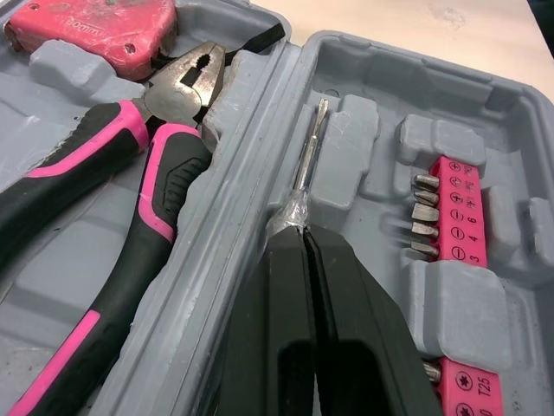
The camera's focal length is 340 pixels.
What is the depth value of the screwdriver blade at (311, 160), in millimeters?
130 mm.

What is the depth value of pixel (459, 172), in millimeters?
133 mm.

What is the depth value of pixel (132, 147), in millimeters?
124 mm.

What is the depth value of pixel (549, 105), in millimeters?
156 mm.

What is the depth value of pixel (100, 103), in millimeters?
138 mm.

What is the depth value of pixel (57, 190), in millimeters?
109 mm.

